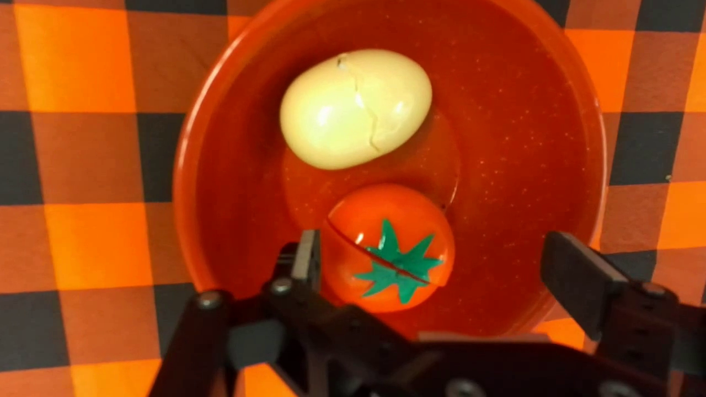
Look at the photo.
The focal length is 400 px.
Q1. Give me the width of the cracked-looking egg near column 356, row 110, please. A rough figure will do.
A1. About 43 mm

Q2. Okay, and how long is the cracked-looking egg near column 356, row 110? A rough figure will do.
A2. About 64 mm

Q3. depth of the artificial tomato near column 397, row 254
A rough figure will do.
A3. About 168 mm

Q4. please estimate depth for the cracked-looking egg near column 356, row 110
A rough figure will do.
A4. About 155 mm

